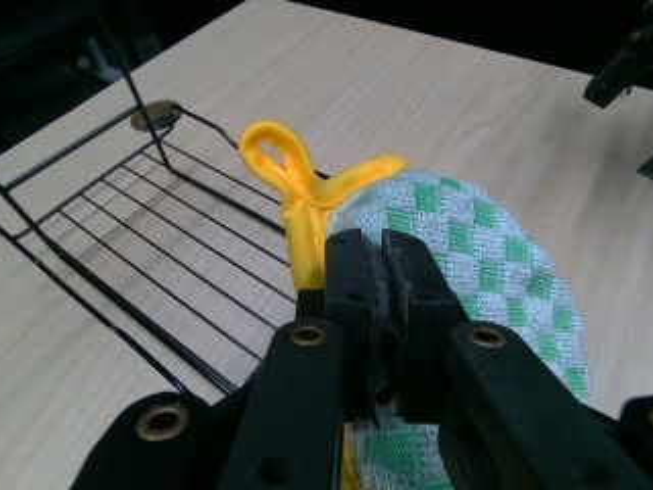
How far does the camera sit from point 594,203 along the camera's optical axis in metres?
0.312

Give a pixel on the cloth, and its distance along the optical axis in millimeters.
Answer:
(474, 262), 124 millimeters

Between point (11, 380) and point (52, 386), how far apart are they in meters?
0.027

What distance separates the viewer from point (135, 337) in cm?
27.4

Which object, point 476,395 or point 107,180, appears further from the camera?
point 107,180

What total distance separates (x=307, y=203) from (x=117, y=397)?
190 mm

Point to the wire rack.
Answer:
[123, 231]

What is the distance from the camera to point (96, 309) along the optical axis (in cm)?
28.9

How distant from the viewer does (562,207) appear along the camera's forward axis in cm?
31.1

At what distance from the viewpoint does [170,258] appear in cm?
31.1

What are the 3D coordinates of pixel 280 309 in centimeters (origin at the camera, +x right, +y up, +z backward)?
(-2.9, -4.0, -27.7)

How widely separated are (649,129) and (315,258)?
37.3 cm

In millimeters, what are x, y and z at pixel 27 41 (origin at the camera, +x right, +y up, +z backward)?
(-733, 498, -1092)

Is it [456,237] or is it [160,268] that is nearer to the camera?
[456,237]

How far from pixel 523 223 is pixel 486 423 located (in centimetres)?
27.4

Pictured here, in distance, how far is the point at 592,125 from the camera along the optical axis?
1.197 feet

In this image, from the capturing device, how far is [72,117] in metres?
0.430

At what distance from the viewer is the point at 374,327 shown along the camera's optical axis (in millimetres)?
80

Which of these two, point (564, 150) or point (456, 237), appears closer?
point (456, 237)
